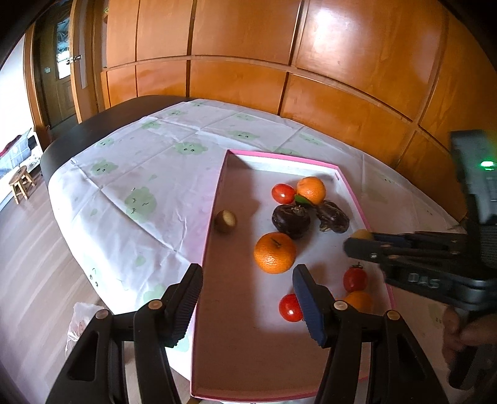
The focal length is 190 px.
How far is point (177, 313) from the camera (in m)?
0.07
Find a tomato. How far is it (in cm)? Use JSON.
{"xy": [289, 306], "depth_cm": 13.9}
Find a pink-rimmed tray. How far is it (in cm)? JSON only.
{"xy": [249, 355], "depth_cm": 12.6}
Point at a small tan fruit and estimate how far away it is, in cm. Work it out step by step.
Pixel: (225, 222)
Edge pixels: (218, 231), (232, 212)
Size in the image = sqrt((232 - 218)^2 + (231 - 212)^2) = 24 px
Real size: about 2.4 cm
Depth = focal length * real size / size in the image = 190 * 2.4 / 24 = 19.0 cm
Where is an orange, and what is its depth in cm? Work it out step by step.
Pixel: (275, 251)
Edge pixels: (267, 233), (282, 272)
Size in the image = sqrt((282 - 267)^2 + (272 - 233)^2) = 42 px
Real size: about 3.7 cm
Depth = focal length * real size / size in the image = 190 * 3.7 / 42 = 16.7 cm
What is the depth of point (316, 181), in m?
0.23
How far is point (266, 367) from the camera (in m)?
0.12
